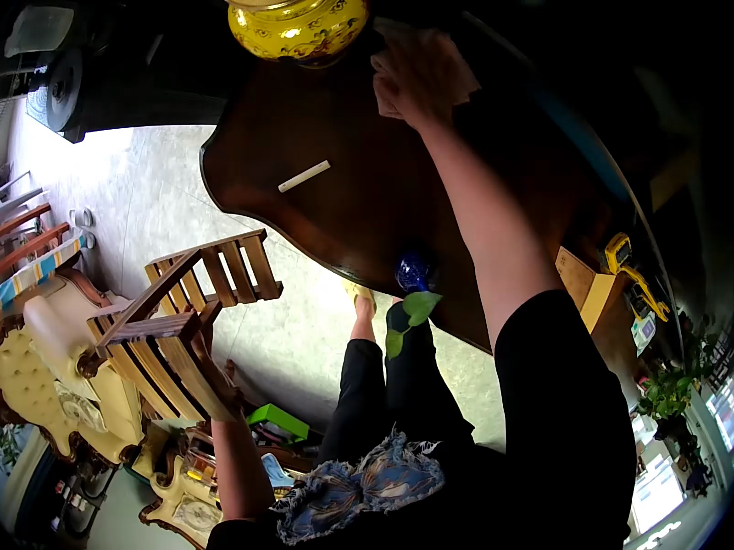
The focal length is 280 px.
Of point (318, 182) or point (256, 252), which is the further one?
point (318, 182)

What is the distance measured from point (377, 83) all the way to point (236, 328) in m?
1.23

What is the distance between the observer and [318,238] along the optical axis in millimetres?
519

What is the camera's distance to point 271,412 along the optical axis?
1190 millimetres

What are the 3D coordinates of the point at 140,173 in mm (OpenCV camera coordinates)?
(-998, -452, 889)

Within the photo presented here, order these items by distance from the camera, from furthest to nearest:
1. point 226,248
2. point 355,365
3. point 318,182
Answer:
point 355,365, point 318,182, point 226,248

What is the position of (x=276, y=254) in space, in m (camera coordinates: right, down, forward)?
(-0.364, -0.081, 1.089)

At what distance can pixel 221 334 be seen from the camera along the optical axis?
4.173ft

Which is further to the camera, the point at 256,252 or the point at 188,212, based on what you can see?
the point at 188,212

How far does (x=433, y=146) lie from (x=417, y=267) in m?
0.21

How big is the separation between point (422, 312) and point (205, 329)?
31.3 centimetres

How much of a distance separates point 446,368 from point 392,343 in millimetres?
1119

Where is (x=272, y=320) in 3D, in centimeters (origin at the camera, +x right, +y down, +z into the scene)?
(-43.3, 20.9, 122.9)

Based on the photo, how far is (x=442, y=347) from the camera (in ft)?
4.25

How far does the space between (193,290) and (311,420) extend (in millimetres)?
1385

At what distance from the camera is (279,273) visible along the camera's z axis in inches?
44.29

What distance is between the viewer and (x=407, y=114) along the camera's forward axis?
382mm

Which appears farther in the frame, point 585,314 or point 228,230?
point 228,230

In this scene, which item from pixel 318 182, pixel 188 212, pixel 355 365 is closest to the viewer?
pixel 318 182

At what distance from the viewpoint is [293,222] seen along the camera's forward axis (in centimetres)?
50.0

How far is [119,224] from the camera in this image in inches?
38.76

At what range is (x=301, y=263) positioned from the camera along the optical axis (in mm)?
1118

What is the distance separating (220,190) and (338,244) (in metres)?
0.25
